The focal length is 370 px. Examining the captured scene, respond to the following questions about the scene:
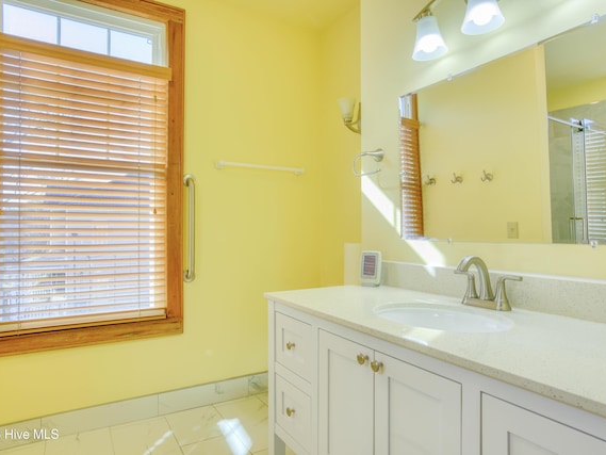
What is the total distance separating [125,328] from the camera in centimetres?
202

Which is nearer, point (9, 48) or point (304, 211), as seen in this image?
point (9, 48)

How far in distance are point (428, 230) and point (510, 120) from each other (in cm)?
53

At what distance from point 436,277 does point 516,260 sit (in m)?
0.31

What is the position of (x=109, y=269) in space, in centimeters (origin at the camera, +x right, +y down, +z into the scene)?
(-103, 22, 199)

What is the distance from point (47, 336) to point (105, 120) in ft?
3.71

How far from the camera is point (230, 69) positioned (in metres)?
2.34

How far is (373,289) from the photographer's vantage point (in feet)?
5.50

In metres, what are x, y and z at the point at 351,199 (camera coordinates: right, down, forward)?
(0.31, -0.17, 2.35)

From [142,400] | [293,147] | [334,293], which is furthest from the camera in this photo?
[293,147]

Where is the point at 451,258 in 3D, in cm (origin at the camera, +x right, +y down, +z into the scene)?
(61, 13, 154)

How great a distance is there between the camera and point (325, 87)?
8.59 feet

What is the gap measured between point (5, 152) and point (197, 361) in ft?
4.80

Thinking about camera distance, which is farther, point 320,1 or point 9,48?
point 320,1

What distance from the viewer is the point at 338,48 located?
249 cm

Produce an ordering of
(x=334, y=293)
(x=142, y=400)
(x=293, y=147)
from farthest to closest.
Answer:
(x=293, y=147) → (x=142, y=400) → (x=334, y=293)

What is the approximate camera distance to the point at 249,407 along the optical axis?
221 cm

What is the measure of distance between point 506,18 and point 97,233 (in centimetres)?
207

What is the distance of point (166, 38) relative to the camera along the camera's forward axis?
84.8 inches

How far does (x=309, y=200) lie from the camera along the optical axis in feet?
8.61

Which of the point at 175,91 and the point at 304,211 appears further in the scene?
the point at 304,211

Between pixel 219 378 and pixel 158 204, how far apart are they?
111 cm

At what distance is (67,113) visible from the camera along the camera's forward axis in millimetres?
1900
